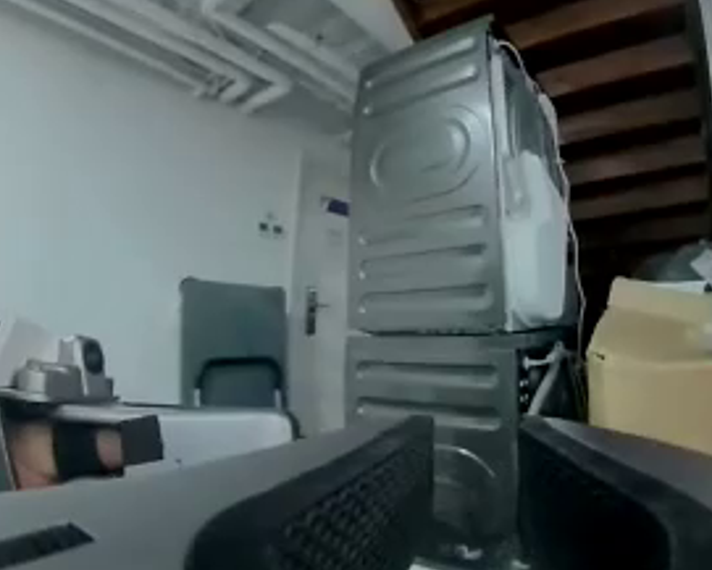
Under 2 meters from the camera, pixel (x=566, y=308)? yes
Which one is farther, camera-wise: pixel (x=253, y=219) or pixel (x=350, y=45)? pixel (x=253, y=219)
How far from the camera would you say pixel (x=411, y=321) is? Answer in m. 0.977
Please compute the straight-line distance between pixel (x=350, y=38) and pixel (x=411, y=321). Answer in m. 1.864
So which is further, pixel (x=350, y=38) or pixel (x=440, y=340)? pixel (x=350, y=38)
